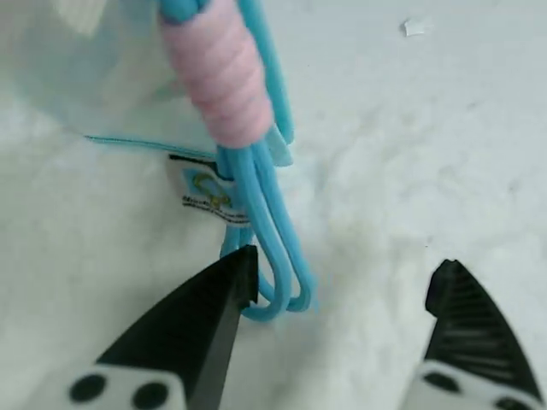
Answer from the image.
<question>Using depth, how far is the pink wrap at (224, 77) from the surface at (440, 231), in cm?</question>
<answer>13.3 cm</answer>
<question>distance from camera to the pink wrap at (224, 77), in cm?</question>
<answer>8.7 cm</answer>
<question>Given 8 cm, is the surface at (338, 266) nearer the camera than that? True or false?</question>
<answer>false</answer>
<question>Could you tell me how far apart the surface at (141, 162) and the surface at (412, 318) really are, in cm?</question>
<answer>15.9 cm</answer>
